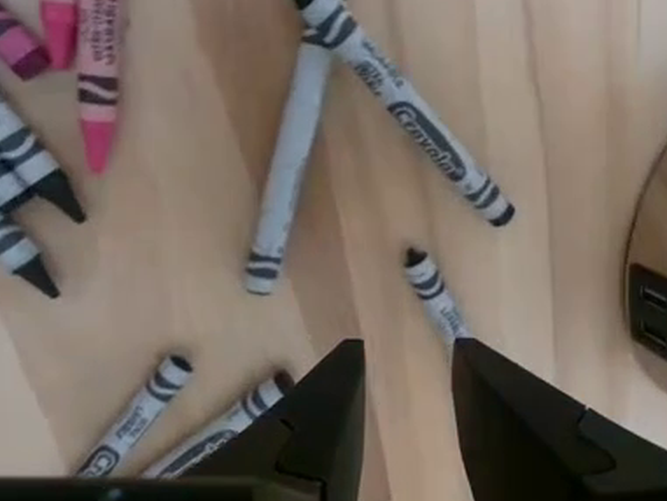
is the surface at (270, 0) more distant from the lens than the surface at (610, 219)
(Y/N)

N

Which is closest to the camera between the surface at (102, 431) and the surface at (599, 405)?

The surface at (102, 431)

Can you tell how far the surface at (639, 219) is from the camera? Round it.

17 centimeters

Tell me how far it is between the surface at (610, 219) and the surface at (90, 452). Round it.

17 centimeters

Quick sanity check: the surface at (90, 452) more than 20 centimeters out from the camera? (Y/N)

N

